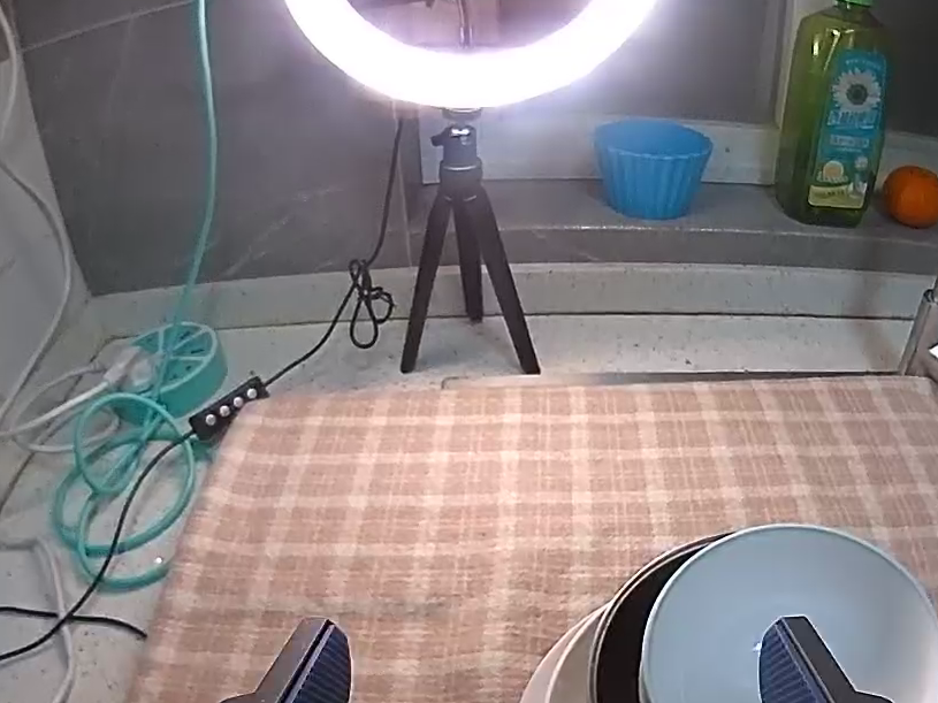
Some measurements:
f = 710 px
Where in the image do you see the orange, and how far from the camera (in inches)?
(915,196), 24.3 inches
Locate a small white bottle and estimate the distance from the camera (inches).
Small white bottle not visible
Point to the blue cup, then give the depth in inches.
(653,167), 22.7 inches
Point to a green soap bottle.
(837,104)
